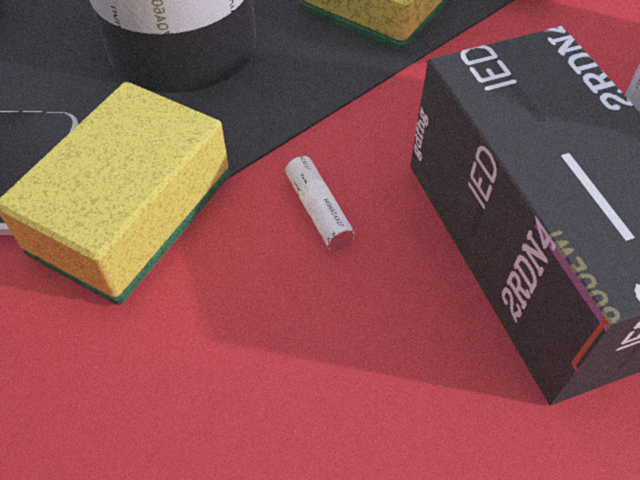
Query: For this image, determine the depth of the spot at [545, 194]. In metres, please. Tell me briefly.
Result: Its depth is about 0.243 metres.
Query: How far off is the spot at [321, 28] from whoever took this picture? In metres, please. Tell me briefly.
Result: Estimated at 0.406 metres.
Query: Compared with the spot at [182, 53], is the sponge at pixel [118, 191] farther from the camera? True or false?
Result: False.
Query: what depth is the battery at pixel [319, 203] at
In metres, please. Tell me briefly.
Result: The battery at pixel [319, 203] sits about 0.313 metres away.
Query: Could you estimate how far the box at pixel [541, 200] is from the camera? In metres, please. Tell me briefly.
Result: Maybe 0.242 metres.
Query: Does the spot at [105, 2] lie beyond 0.22 metres of the camera? True or false?
Result: True.
